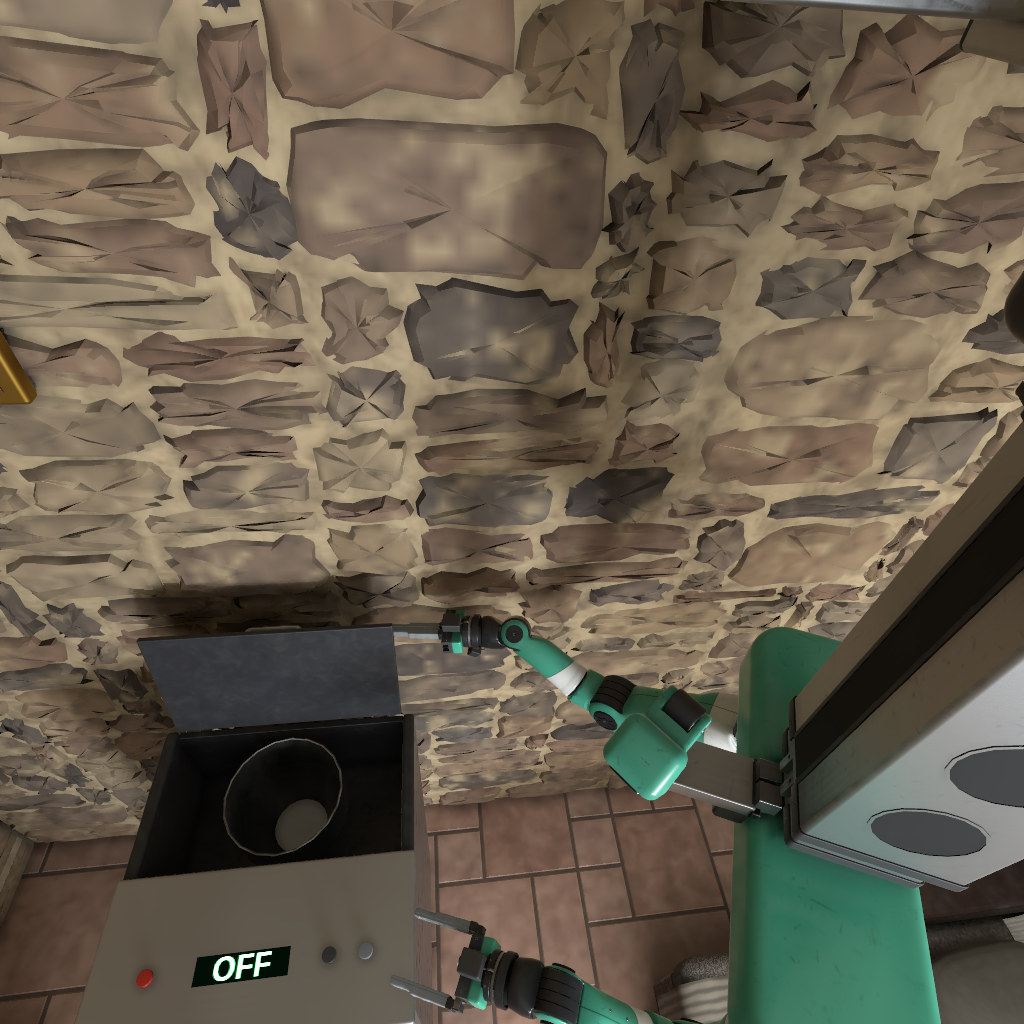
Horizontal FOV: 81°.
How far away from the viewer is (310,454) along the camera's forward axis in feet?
3.34

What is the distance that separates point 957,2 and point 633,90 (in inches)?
15.68

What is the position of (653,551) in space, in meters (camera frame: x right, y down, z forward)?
(0.305, 0.085, 1.286)

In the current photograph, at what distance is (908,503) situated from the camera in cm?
128.4

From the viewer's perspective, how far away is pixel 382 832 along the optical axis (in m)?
1.34

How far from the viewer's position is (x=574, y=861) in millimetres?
2129

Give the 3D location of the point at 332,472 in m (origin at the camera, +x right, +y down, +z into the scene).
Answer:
(-0.313, -0.069, 1.038)

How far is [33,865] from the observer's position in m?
2.01

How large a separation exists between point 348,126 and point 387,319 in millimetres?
234

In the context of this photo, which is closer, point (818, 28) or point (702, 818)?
point (818, 28)

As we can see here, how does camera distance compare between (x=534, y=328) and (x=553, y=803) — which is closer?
(x=534, y=328)

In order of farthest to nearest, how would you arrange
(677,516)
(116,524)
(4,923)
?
(4,923) > (677,516) > (116,524)

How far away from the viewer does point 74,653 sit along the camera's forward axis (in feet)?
4.38

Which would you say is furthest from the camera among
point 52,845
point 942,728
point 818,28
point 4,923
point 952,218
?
point 52,845

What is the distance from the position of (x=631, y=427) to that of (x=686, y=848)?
1.84 metres

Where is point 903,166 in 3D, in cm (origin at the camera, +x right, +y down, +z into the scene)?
(51.4, -45.3, 78.2)

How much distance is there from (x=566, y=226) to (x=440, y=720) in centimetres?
139.9

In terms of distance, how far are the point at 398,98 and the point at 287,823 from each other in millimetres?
1396

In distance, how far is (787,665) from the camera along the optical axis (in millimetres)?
810

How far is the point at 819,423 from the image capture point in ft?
3.62

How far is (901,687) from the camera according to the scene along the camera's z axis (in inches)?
18.25

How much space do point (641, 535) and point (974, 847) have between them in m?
0.79
